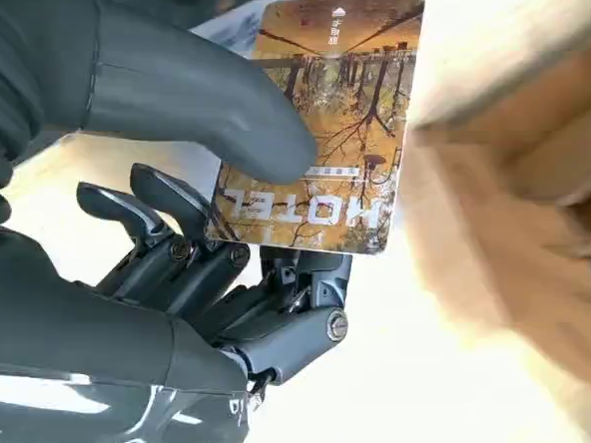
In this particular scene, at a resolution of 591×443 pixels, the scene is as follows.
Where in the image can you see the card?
(333, 138)

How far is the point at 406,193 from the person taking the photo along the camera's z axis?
0.856ft

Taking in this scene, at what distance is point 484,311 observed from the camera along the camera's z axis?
0.997ft

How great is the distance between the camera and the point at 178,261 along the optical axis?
153mm

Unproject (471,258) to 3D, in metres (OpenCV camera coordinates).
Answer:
(0.120, 0.025, 0.288)

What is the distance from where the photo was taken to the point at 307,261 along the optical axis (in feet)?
0.446

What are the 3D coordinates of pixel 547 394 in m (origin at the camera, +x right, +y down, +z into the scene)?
(0.208, 0.143, 0.344)

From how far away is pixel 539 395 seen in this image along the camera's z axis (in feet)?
1.117

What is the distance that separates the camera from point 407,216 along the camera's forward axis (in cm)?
26.6

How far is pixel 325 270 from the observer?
13.5 centimetres

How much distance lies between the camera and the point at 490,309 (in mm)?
304

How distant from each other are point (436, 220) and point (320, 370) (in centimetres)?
12.0
